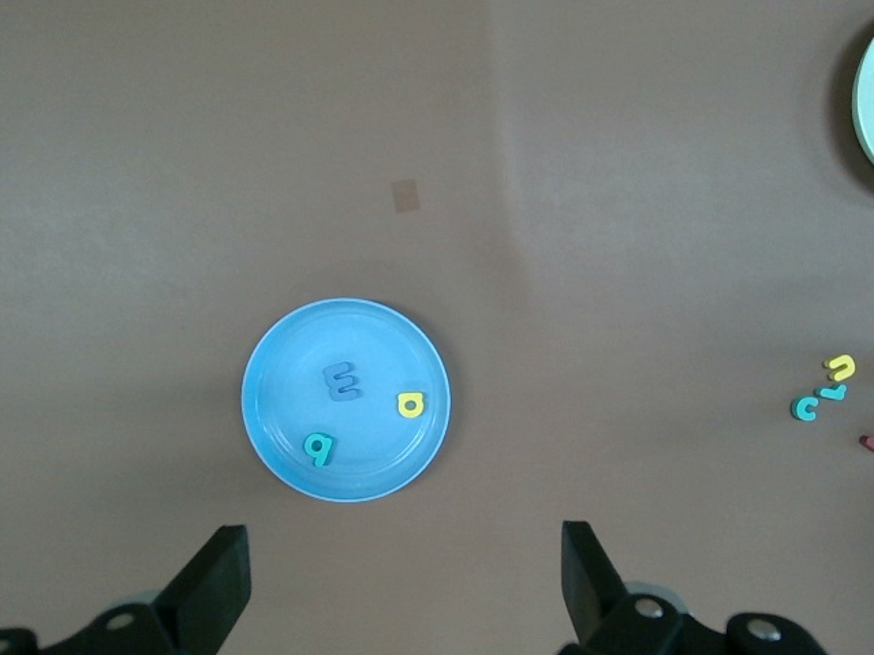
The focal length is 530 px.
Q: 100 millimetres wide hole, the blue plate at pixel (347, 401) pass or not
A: No.
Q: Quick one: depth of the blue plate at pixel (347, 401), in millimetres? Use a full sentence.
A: The blue plate at pixel (347, 401) lies at roughly 525 millimetres from the camera.
